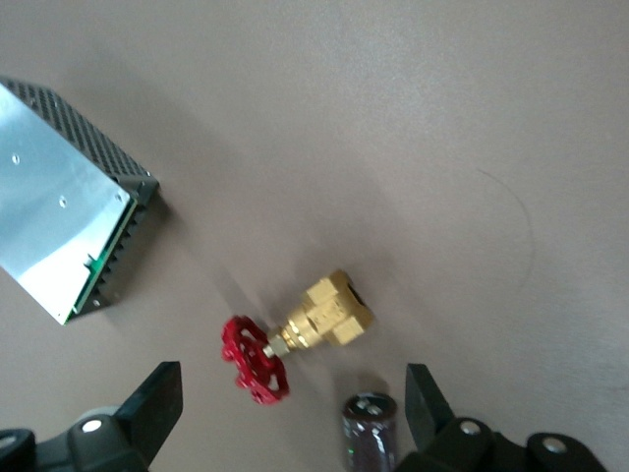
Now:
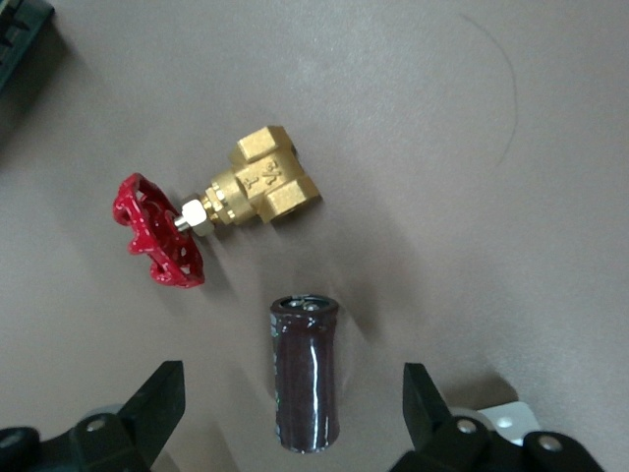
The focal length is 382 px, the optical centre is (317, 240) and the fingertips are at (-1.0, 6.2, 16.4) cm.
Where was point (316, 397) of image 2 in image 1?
out of view
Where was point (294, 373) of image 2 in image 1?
[366, 466]
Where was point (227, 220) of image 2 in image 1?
[303, 347]
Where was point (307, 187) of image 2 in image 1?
[363, 317]
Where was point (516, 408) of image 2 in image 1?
out of view
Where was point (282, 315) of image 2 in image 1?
[352, 420]
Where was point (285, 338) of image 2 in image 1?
[356, 440]
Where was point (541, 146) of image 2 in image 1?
[557, 269]
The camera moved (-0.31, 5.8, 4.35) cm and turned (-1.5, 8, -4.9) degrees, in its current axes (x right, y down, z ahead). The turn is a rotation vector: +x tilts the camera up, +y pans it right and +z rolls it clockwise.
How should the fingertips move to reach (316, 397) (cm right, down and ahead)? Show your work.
Same point in image 1: out of view, so can't triangulate
Estimated depth ≈ 15.9 cm
Right of the camera = (x − centre x) × depth ÷ focal length = (316 − 317) × 15.9 ÷ 382 = 0.0 cm
Down from the camera = (y − centre y) × depth ÷ focal length = (397 − 240) × 15.9 ÷ 382 = 6.5 cm
From the fingertips = (right, down, depth) − fingertips = (0.0, 6.5, 15.9) − (-1.0, 6.2, 16.4) = (1.0, 0.3, -0.5) cm
Between the fingers? yes
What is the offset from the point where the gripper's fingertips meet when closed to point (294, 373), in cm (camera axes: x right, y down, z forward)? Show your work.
Same point in image 1: (366, 466)
Lens distortion: small
With the camera's turn undone = (366, 466) rotated by (1.5, -8, 4.9) degrees = (293, 453)
Disparity in y = 453 − 373 = 80 px
Pixels from centre = 453 − 240 = 213 px
Depth = (focal length × move down − pixels from centre × move ahead) ÷ disparity = (382 × 5.8 − 213 × 4.35) ÷ 80 = (2215.6 − 926.55) ÷ 80 = 1289.05 ÷ 80 = 16.1 cm
Right of the camera = (x − centre x) × depth ÷ focal length = (294 − 317) × 16.1 ÷ 382 = -1.0 cm
Down from the camera = (y − centre y) × depth ÷ focal length = (373 − 240) × 16.1 ÷ 382 = 5.6 cm
From the fingertips = (right, down, depth) − fingertips = (-1.0, 5.6, 16.1) − (-1.0, 6.2, 16.4) = (0.0, -0.6, -0.3) cm
Between the fingers? yes
